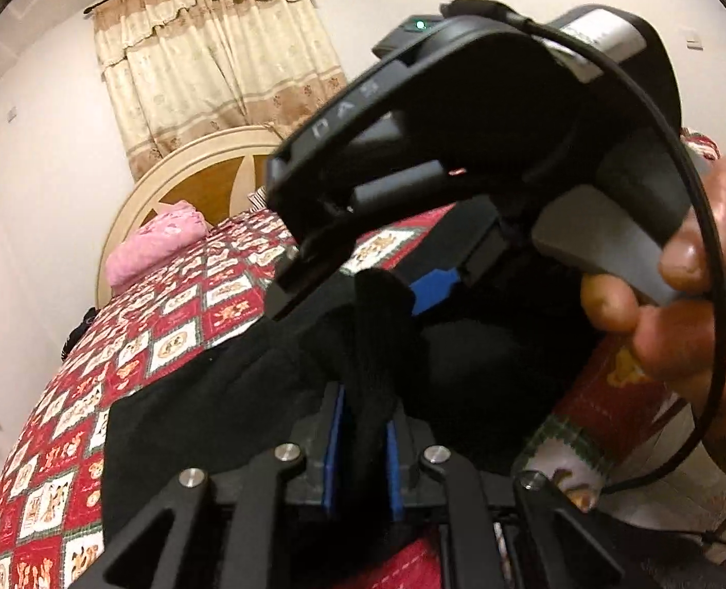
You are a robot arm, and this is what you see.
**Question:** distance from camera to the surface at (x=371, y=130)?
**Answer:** 7.3 cm.

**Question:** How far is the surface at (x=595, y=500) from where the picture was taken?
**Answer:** 7.4 cm.

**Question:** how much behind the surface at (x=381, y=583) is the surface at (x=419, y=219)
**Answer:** 26.8 cm.

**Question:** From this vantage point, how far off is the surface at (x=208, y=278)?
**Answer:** 55.2 cm.

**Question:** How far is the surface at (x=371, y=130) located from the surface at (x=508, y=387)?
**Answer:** 12.0 cm.

